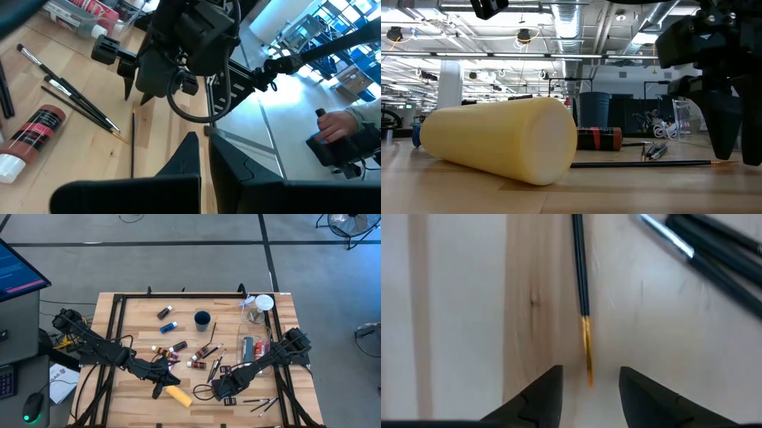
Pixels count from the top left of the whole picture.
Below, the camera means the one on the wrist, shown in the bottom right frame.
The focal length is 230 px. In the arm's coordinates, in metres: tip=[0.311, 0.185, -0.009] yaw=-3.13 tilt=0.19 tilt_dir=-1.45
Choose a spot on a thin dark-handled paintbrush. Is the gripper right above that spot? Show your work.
Thin dark-handled paintbrush: pixel (582, 286)
Spot straight below the gripper: (591, 372)
Error right in the image ≈ -0.006 m
Error up in the image ≈ 0.041 m
Image right, in the arm's axes = (cos(yaw), sin(yaw)) = (cos(-3.13), sin(-3.13)) = (-1.000, -0.012)
Image up, in the arm's axes = (-sin(yaw), cos(yaw)) = (0.012, -1.000)
Move = error right × image right + error up × image up = -0.006 × (-1.000, -0.012) + 0.041 × (0.012, -1.000) = (0.006, -0.041) m
New position = tip + move = (0.311, 0.185) + (0.006, -0.041) = (0.317, 0.144) m
Length of the move = √(0.006² + (-0.041)²) = 0.041 m
Lined up (within 0.02 m)? 0.041 ≥ 0.02, so no
